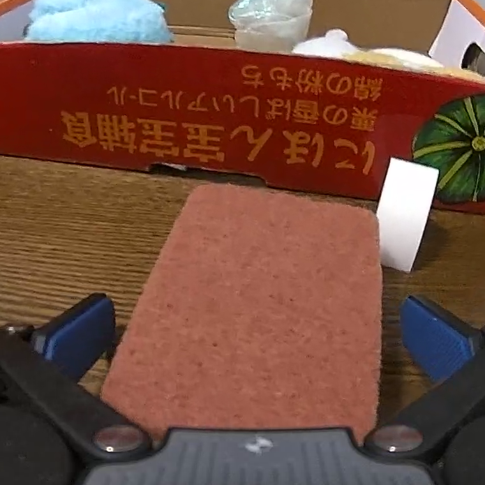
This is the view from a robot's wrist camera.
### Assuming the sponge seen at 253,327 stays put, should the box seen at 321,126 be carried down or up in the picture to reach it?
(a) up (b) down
b

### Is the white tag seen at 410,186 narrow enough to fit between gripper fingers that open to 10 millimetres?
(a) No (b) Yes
a

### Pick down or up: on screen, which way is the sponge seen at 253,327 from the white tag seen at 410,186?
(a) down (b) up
a

